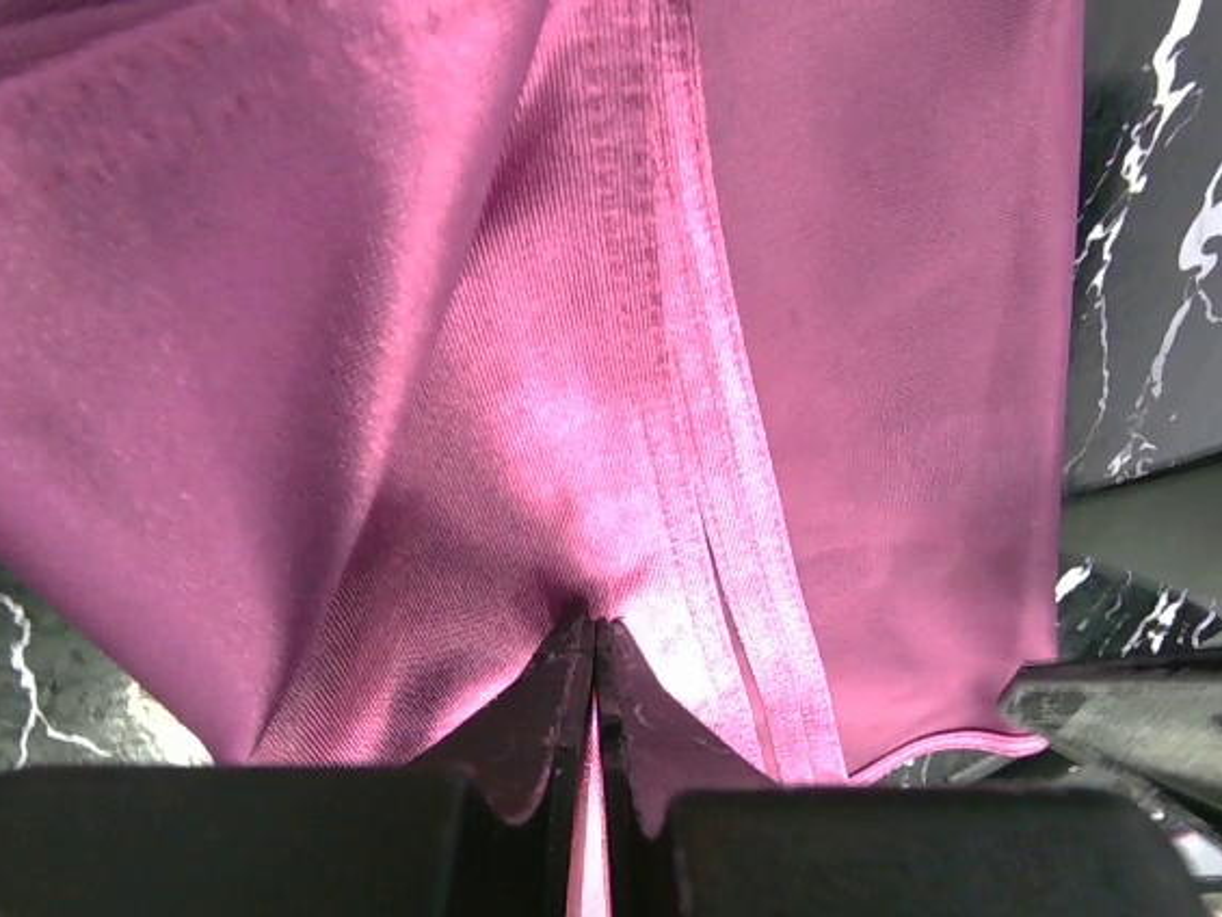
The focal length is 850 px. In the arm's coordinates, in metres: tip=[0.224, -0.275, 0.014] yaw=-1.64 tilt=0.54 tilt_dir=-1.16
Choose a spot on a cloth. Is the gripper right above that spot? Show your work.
Cloth: at (364, 340)
Going straight down, the gripper lands at: (593, 636)
Offset right in the image ≈ -0.031 m
Offset up in the image ≈ 0.062 m
Image right, in the arm's axes = (cos(yaw), sin(yaw)) = (cos(-1.64), sin(-1.64)) = (-0.069, -0.998)
Image up, in the arm's axes = (-sin(yaw), cos(yaw)) = (0.998, -0.069)
Move = offset right × image right + offset up × image up = -0.031 × (-0.069, -0.998) + 0.062 × (0.998, -0.069) = (0.064, 0.027) m
New position = tip + move = (0.224, -0.275) + (0.064, 0.027) = (0.288, -0.248) m
Length of the move = √(0.064² + 0.027²) = 0.069 m
Lined up (within 0.02 m)? 0.069 ≥ 0.02, so no
